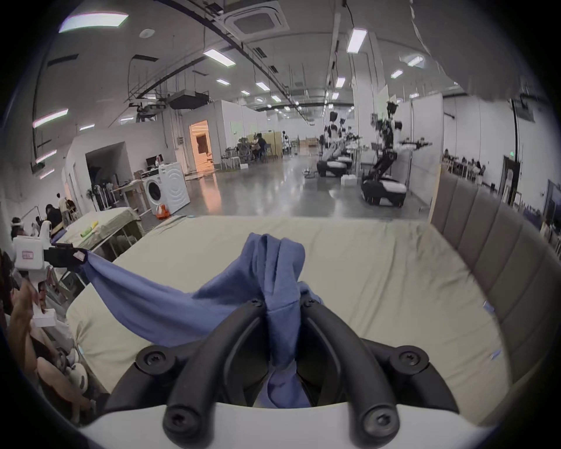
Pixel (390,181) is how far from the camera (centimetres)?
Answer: The z-distance from the camera to pixel (390,181) is 211.1 cm.
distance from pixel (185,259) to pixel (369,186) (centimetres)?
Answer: The actual distance between pixel (185,259) and pixel (369,186) is close to 236.2 cm.
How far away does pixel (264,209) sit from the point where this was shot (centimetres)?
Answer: Pixel (264,209) has a depth from the camera of 243.3 cm.
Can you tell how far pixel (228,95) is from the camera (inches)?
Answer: The range from the camera to pixel (228,95) is 240.6 in.
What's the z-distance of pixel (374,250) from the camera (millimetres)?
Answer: Along the camera's viewing axis, pixel (374,250) is 669 mm out.
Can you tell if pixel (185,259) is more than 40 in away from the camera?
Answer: No
